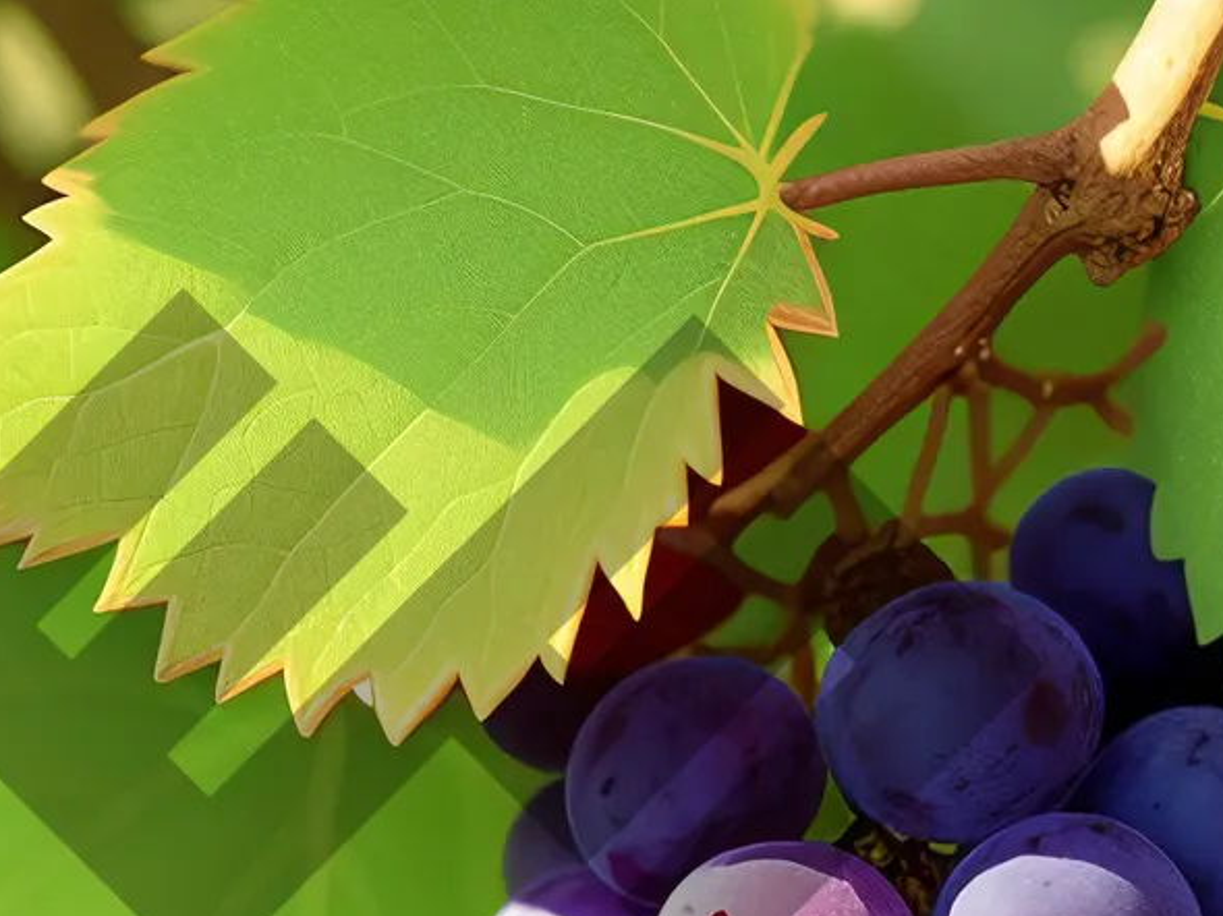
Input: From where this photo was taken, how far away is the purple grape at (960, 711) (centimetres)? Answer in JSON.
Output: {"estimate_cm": 22.0}
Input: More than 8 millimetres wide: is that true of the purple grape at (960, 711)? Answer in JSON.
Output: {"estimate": true}
